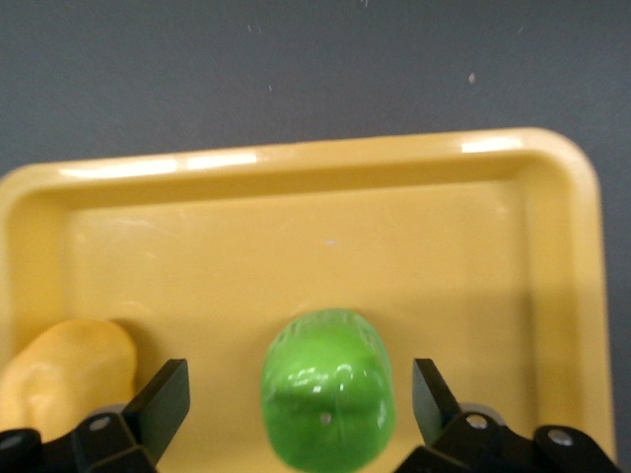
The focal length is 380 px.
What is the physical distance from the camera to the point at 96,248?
0.238 metres

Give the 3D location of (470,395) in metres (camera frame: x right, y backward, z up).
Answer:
(0.091, -0.226, -0.094)

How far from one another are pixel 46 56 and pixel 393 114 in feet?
0.732

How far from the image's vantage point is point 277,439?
168 millimetres

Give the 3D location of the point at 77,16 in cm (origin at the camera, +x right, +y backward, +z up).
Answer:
(-15.3, -24.1, 14.1)

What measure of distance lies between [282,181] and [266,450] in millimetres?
163

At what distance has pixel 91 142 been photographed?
23.9 cm

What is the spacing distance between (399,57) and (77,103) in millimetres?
204

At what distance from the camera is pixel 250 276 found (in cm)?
23.3

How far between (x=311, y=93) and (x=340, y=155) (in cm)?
5.5

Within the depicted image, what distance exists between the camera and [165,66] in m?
0.237

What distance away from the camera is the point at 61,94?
0.241 metres

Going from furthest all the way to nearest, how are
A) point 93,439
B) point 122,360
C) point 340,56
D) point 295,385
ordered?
point 340,56 > point 122,360 > point 295,385 > point 93,439

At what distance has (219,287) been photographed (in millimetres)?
234

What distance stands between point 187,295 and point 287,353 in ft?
0.295

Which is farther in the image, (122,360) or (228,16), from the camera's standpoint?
(228,16)

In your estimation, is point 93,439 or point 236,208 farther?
point 236,208

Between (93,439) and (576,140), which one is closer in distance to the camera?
(93,439)

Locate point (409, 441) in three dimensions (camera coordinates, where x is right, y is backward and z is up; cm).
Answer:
(5.5, -22.8, -12.3)

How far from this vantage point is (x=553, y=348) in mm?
216

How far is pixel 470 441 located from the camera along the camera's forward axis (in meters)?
0.097

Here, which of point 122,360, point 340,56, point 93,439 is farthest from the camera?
point 340,56

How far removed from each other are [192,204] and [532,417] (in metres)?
0.242
